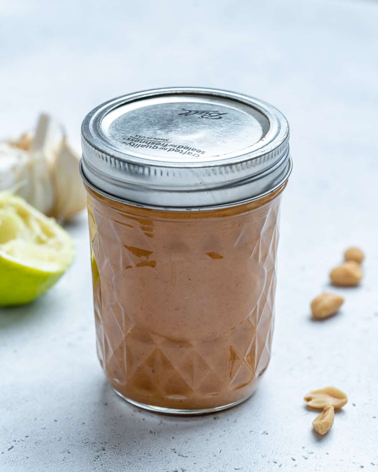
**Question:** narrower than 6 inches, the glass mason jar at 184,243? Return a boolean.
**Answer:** True

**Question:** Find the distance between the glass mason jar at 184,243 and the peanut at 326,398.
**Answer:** ~3 inches.

